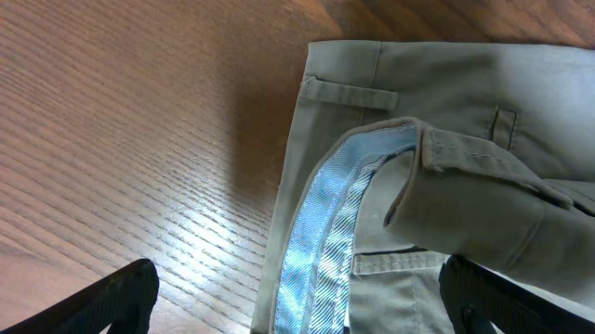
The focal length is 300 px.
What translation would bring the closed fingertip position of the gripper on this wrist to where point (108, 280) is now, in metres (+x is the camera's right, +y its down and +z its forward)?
(-0.047, -0.005, -0.020)

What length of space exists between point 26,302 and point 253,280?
0.125 m

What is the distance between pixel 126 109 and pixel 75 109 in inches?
1.02

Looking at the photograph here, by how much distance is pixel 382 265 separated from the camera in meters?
0.171

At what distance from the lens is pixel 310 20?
0.517ft

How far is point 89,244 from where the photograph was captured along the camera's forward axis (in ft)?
0.538

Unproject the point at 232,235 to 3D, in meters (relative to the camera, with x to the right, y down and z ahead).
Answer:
(-0.037, 0.038, 0.169)

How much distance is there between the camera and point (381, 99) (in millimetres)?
165

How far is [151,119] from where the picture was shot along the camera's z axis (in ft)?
0.520

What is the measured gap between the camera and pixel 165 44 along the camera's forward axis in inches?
6.08

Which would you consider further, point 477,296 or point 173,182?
point 173,182

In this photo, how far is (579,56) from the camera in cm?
16.8

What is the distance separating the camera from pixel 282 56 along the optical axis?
15.9cm

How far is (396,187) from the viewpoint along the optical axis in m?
0.166

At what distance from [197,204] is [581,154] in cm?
22.3

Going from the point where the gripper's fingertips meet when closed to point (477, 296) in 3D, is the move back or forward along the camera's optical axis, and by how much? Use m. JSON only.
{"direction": "back", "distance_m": 0.019}

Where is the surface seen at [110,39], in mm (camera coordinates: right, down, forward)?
(-97, -65, 152)

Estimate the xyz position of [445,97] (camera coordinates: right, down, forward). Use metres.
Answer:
(0.082, -0.039, 0.169)

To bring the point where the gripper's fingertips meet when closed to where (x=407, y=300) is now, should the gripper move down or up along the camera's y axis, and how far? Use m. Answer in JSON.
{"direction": "down", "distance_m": 0.044}

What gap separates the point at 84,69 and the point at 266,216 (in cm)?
12.2

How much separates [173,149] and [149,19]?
68 mm

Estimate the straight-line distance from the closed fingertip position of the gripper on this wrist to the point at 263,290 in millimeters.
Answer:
89

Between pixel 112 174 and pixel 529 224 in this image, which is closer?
pixel 529 224

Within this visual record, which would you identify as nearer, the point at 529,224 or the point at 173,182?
the point at 529,224

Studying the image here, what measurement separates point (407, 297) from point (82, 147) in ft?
0.649
